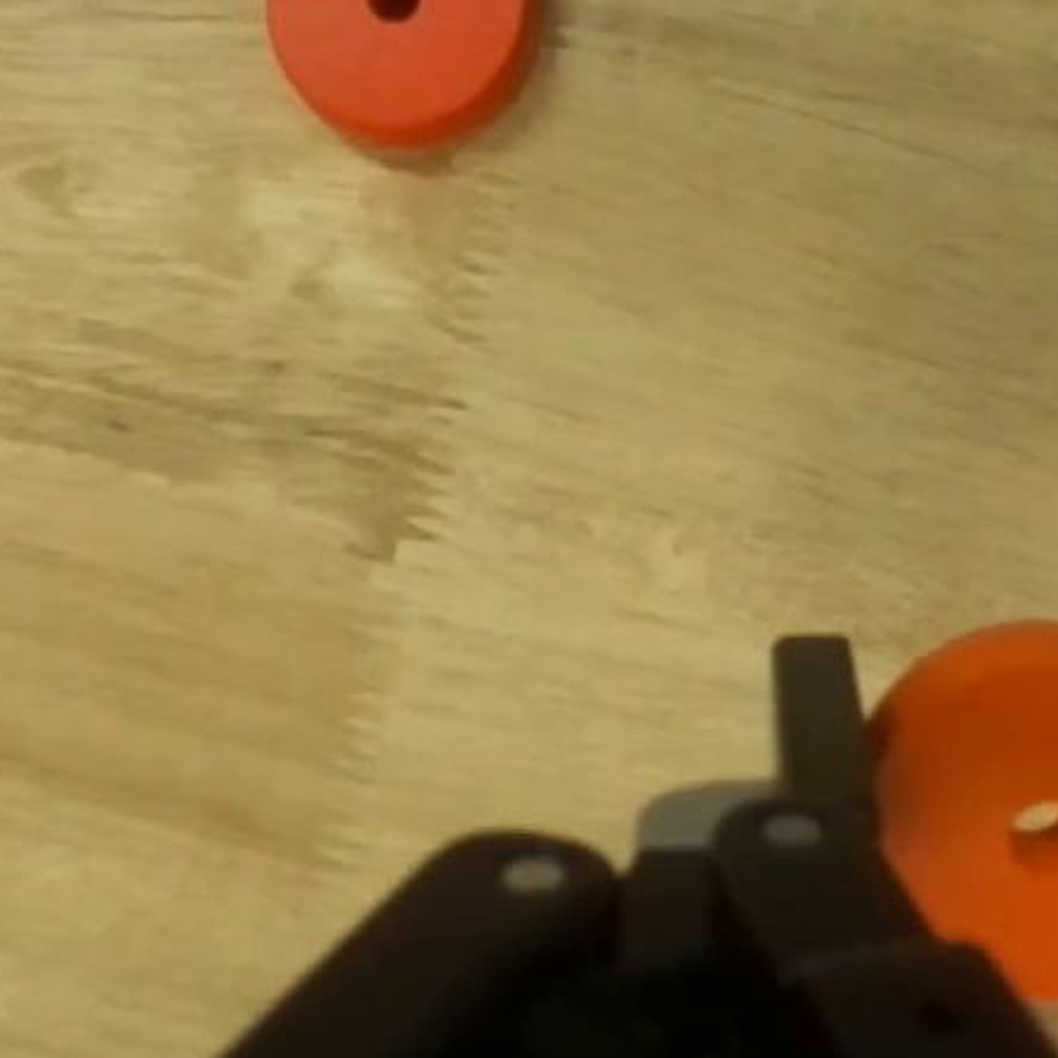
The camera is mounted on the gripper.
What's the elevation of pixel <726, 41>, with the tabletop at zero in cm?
Roughly 0 centimeters

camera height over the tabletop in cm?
Roughly 25 centimeters

